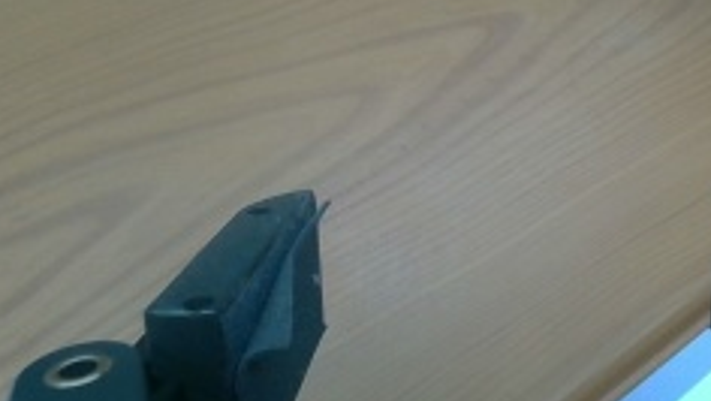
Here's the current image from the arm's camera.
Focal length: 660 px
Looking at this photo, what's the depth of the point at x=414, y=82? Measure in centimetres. 22
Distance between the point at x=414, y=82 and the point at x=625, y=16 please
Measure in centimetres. 9
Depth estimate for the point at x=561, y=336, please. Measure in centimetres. 17
